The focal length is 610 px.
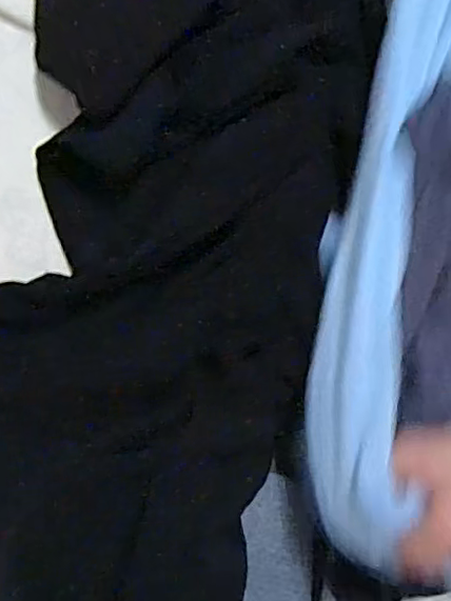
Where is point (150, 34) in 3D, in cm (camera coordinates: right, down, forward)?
(-5.4, -18.5, 43.9)

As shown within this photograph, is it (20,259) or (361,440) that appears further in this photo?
(20,259)

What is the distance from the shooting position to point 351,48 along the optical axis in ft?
1.45

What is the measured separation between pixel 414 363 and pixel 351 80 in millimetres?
210

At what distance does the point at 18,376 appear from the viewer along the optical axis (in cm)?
40.0

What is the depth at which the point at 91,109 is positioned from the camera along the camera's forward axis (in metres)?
0.44

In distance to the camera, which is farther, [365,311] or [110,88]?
[110,88]

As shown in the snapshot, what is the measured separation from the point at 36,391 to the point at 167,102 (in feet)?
0.71

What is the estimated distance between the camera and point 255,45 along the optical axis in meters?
0.44

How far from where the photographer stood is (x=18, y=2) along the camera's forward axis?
0.46m

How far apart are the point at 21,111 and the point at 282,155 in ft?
0.64

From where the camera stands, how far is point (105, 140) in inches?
17.04

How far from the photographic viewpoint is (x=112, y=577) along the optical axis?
341mm

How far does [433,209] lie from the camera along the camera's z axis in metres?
0.36

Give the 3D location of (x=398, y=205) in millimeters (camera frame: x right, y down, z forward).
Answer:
(100, -54, 362)

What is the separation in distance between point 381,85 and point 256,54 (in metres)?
0.10

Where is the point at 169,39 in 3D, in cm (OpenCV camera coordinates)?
(-4.0, -18.2, 44.0)

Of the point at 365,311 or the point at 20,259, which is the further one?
the point at 20,259

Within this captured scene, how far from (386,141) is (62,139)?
222 millimetres

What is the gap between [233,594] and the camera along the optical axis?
35.6 cm

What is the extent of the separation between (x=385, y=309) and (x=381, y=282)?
17 millimetres
